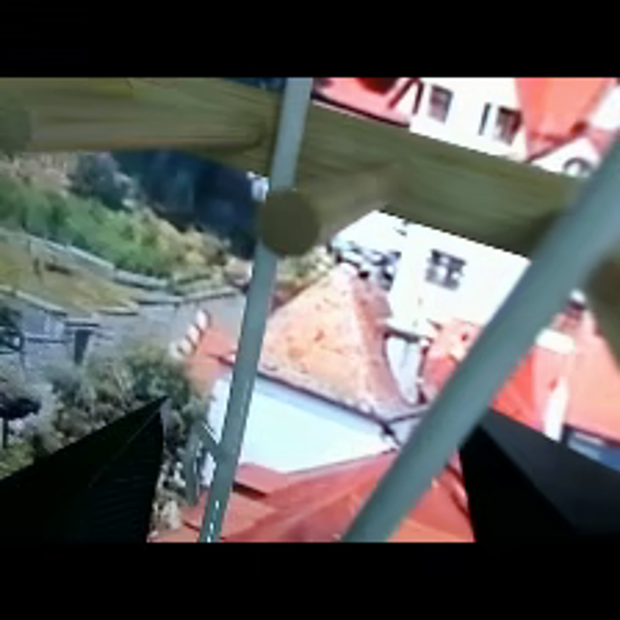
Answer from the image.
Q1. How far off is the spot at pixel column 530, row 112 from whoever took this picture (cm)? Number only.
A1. 15.7

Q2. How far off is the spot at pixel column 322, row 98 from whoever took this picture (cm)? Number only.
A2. 17.2

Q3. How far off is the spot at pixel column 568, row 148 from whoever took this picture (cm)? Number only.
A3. 15.5

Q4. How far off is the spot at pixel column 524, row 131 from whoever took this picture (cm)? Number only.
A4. 15.8

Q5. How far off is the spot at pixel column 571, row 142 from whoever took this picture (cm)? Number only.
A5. 15.5

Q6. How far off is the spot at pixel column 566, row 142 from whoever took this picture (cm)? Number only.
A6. 15.5

